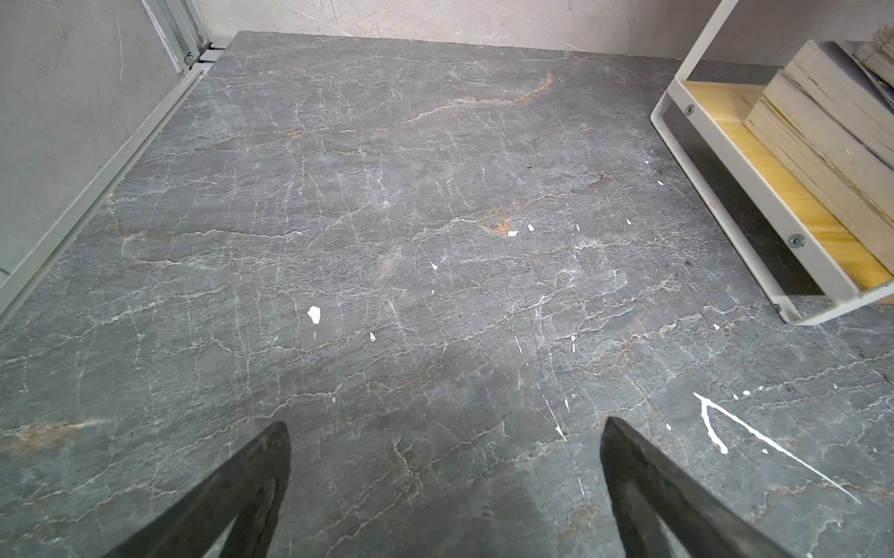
how far left-right is the white frame bar at (811,254) relative to the hand
19.8cm to the right
In the end effector's frame, what's the up/down move from the current aim to the white frame bar at (811,254)?
1.7cm up
What is the depth gap between the gripper fingertips and the white frame bar at (811,254), along the approach direction only?
approximately 9.1cm
